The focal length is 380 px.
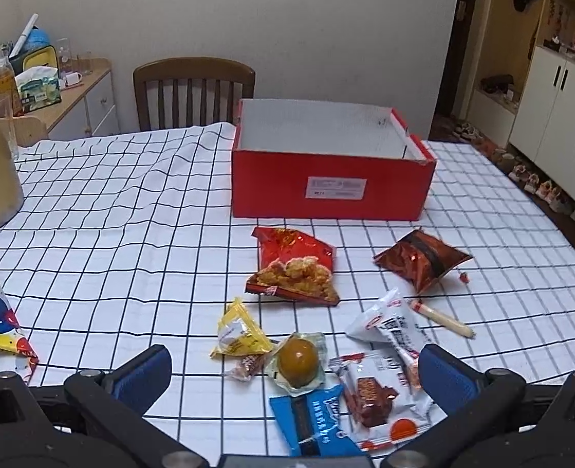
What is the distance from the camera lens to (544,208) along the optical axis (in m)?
2.142

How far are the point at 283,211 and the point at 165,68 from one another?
3.186 ft

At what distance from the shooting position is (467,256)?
1.404 feet

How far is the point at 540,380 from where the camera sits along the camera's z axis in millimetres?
342

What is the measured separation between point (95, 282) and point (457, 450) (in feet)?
1.477

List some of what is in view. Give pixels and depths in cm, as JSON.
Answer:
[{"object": "wooden chair", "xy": [193, 90], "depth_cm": 130.7}, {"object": "white packet", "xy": [389, 324], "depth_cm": 35.3}, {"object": "checked tablecloth", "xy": [119, 242], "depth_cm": 48.3}, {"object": "dark red bag", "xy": [423, 260], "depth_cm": 42.4}, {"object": "open red box", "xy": [332, 183], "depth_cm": 51.2}, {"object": "yellow packet", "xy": [241, 333], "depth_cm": 34.4}]

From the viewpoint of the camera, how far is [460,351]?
0.377m

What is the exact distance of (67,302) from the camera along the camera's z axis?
39.5cm

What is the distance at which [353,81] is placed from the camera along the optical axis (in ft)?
4.533

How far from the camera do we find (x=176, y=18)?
1.144 metres

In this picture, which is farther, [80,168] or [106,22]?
[106,22]

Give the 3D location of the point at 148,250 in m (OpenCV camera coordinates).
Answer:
(-0.178, 0.019, 0.471)

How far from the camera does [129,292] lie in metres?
0.414

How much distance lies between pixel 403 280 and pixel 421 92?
1.238m

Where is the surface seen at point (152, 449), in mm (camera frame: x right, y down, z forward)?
(-26, 40, 60)

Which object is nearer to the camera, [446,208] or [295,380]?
[295,380]

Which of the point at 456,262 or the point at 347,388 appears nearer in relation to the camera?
the point at 347,388

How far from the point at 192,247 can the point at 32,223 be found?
279 millimetres
